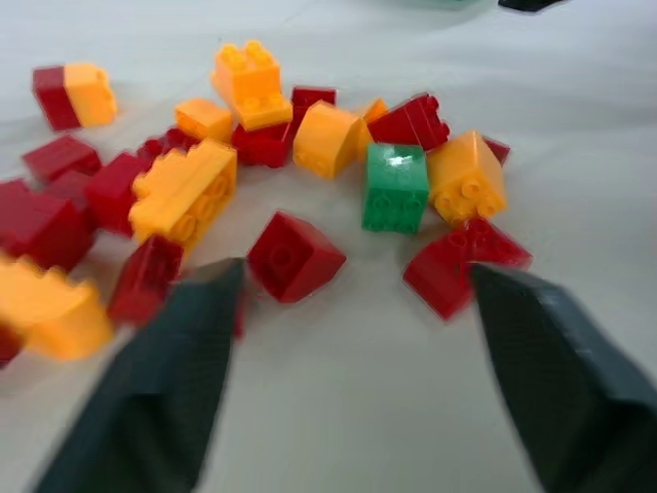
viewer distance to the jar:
not in this picture
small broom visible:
false
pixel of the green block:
(395, 184)
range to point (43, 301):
15 centimeters
